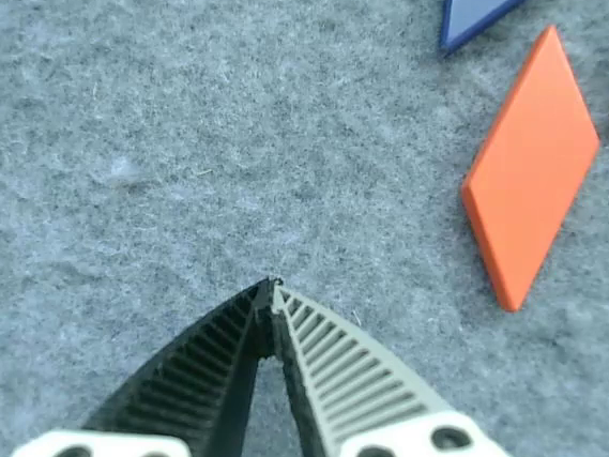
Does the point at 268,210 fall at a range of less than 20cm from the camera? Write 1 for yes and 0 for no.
1

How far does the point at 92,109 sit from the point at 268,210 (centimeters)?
around 5.9cm

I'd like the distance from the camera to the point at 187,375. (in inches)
around 3.7in

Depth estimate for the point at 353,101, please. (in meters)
around 0.134m

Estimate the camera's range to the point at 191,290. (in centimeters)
around 13.4cm

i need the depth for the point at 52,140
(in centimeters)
around 13.9cm

